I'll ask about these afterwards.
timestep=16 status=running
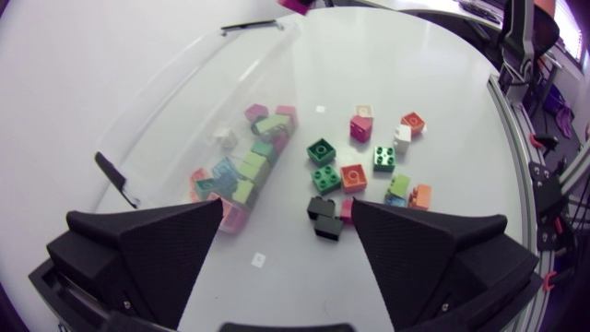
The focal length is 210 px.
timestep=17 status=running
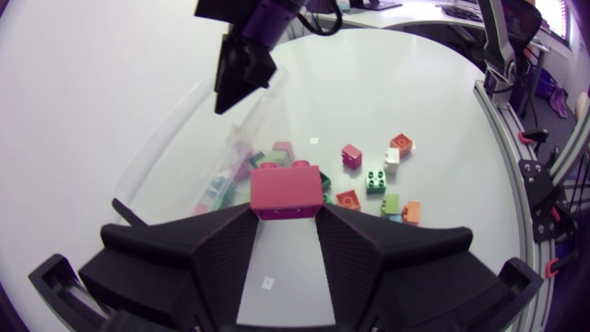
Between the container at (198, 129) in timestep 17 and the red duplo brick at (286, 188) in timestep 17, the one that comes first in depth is the red duplo brick.
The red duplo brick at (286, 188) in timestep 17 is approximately 34 millimeters in width.
